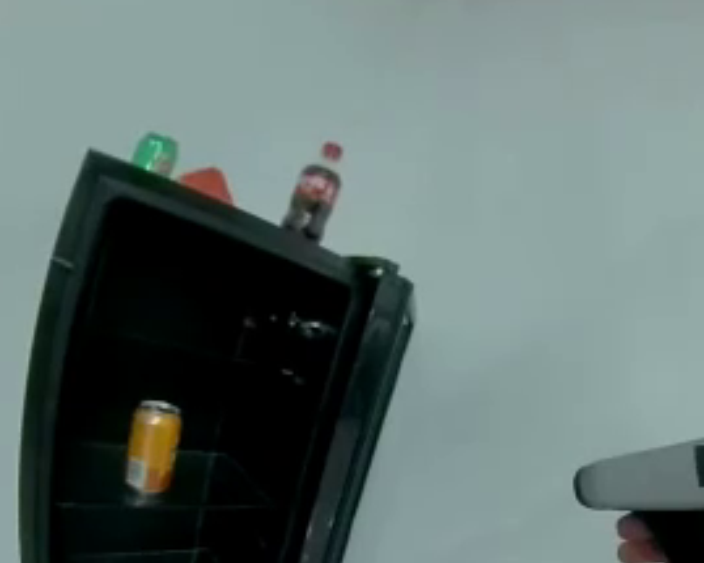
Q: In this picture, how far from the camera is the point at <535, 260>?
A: 77.4cm
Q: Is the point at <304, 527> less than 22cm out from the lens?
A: no
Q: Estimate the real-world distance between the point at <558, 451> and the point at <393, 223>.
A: 69.6cm
